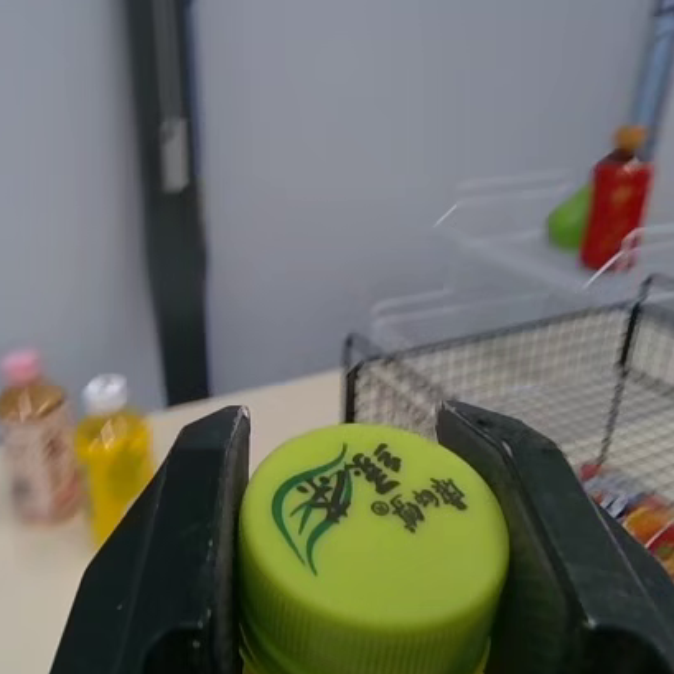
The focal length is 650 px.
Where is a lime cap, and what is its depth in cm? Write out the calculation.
Pixel: (371, 533)
Opposite edges: (241, 578), (503, 578)
Size in the image = 503 - 241 = 262 px
Physical size ≈ 2.8 cm
Depth = focal length × physical size / size in the image = 650 × 2.8 / 262 = 6.9 cm
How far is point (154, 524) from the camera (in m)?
0.068
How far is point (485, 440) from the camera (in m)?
0.083
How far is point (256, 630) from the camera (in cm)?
7.3
